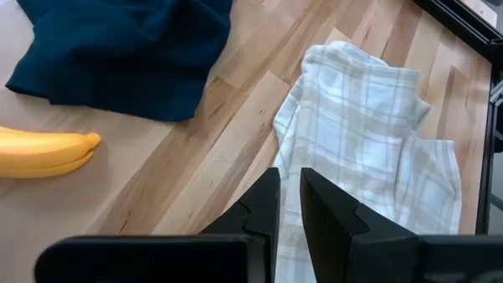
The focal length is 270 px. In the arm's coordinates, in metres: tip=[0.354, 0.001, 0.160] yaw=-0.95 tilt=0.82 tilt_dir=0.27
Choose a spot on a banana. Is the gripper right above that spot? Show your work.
Banana: pixel (38, 153)
Spot straight below the gripper: (217, 222)
Offset right in the picture ≈ -0.147 m
Offset up in the picture ≈ 0.042 m
Picture right, in the arm's axes = (cos(yaw), sin(yaw)) = (cos(-0.95), sin(-0.95)) = (0.582, -0.813)
Picture up, in the arm's axes = (-sin(yaw), cos(yaw)) = (0.813, 0.582)
Move = offset right * picture right + offset up * picture up = -0.147 * (0.582, -0.813) + 0.042 * (0.813, 0.582) = (-0.051, 0.144) m
New position = tip + move = (0.354, 0.001) + (-0.051, 0.144) = (0.303, 0.145) m
Length of the move = sqrt((-0.051)^2 + 0.144^2) = 0.153 m
Lined up (within 0.02 m)? 0.153 >= 0.02, so no
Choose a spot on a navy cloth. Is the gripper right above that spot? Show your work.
Navy cloth: pixel (121, 56)
Spot straight below the gripper: (217, 222)
Offset right in the picture ≈ -0.106 m
Offset up in the picture ≈ 0.140 m
Picture right, in the arm's axes = (cos(yaw), sin(yaw)) = (cos(-0.95), sin(-0.95)) = (0.582, -0.813)
Picture up, in the arm's axes = (-sin(yaw), cos(yaw)) = (0.813, 0.582)
Move = offset right * picture right + offset up * picture up = -0.106 * (0.582, -0.813) + 0.140 * (0.813, 0.582) = (0.052, 0.168) m
New position = tip + move = (0.354, 0.001) + (0.052, 0.168) = (0.406, 0.169) m
Length of the move = sqrt(0.052^2 + 0.168^2) = 0.176 m
Lined up (within 0.02 m)? 0.176 >= 0.02, so no
